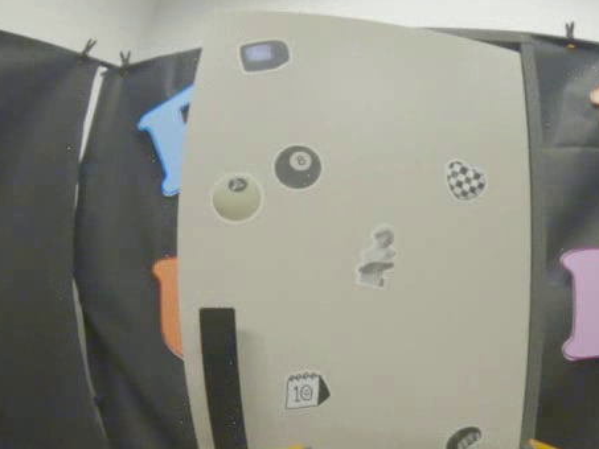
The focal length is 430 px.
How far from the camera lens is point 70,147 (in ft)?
3.461

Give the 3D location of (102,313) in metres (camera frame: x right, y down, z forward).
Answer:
(-0.545, 0.244, 1.037)

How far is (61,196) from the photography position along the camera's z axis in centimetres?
102.7

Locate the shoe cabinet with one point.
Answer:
(356, 305)

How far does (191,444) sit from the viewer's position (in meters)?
0.947

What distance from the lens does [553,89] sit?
92.0cm

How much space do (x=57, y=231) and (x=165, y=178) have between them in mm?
342

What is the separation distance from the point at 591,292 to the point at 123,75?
4.901 ft

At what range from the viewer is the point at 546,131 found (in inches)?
35.71

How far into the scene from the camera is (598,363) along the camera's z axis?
29.83 inches

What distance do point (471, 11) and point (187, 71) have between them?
2.713 feet

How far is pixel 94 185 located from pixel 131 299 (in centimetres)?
37.7

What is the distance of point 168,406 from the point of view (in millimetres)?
981

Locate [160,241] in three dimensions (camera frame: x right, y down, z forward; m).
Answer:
(-0.360, 0.037, 1.057)

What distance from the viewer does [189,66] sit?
1.124 meters
